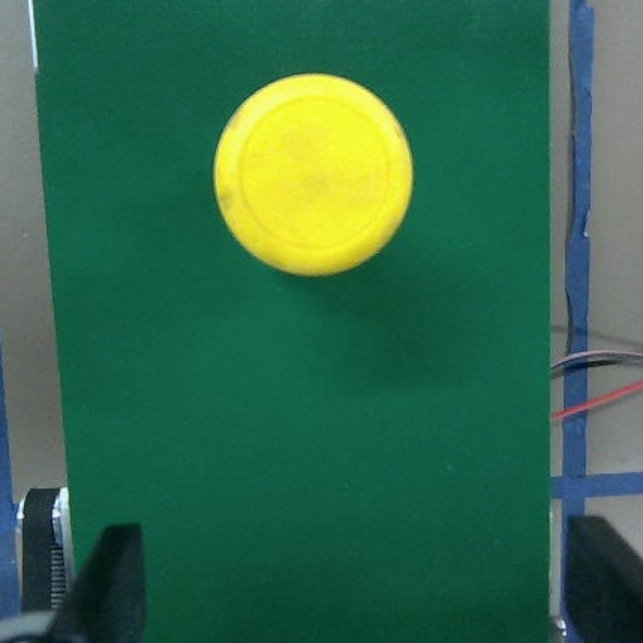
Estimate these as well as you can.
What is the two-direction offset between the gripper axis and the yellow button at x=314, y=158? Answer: left: 0.3 inches, up: 3.4 inches
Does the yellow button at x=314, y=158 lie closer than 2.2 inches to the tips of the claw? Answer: no
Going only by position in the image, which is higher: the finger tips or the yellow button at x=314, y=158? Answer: the yellow button at x=314, y=158
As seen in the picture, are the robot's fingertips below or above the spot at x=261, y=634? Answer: above
